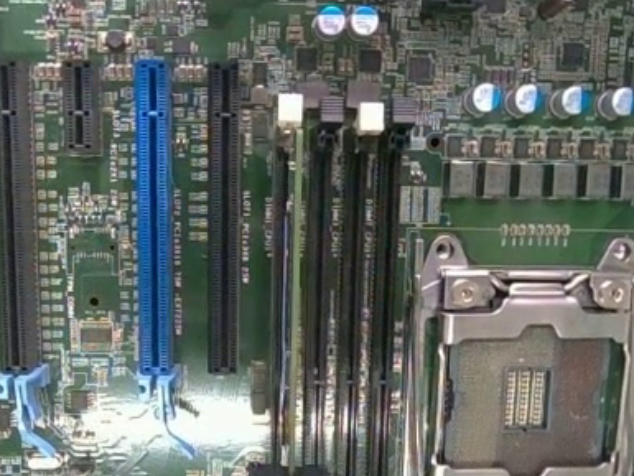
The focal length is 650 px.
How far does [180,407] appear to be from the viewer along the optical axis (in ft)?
0.652

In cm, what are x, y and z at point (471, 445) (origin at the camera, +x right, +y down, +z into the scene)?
(4.9, 6.6, 20.7)

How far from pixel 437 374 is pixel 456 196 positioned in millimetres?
55

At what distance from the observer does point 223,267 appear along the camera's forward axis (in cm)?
19.4

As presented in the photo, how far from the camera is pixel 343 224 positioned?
19.9 cm

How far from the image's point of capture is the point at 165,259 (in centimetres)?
18.9

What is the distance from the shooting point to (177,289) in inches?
7.72

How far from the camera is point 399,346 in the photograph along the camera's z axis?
20.4cm

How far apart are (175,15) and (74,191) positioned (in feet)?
0.195

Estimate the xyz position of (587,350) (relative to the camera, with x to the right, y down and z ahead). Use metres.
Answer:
(0.085, 0.036, 0.209)

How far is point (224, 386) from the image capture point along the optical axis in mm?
200

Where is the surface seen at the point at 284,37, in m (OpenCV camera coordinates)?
(-0.010, -0.059, 0.194)

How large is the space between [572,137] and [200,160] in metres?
0.114

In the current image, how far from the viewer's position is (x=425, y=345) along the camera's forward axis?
0.670ft

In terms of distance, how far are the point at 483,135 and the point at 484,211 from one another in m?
0.023

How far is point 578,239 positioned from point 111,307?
0.147m

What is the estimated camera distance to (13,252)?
0.187 meters

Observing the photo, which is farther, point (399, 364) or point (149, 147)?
point (399, 364)

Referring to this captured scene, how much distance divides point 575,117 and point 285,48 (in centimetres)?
9.0

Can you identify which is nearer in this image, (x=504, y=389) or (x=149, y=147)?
(x=149, y=147)
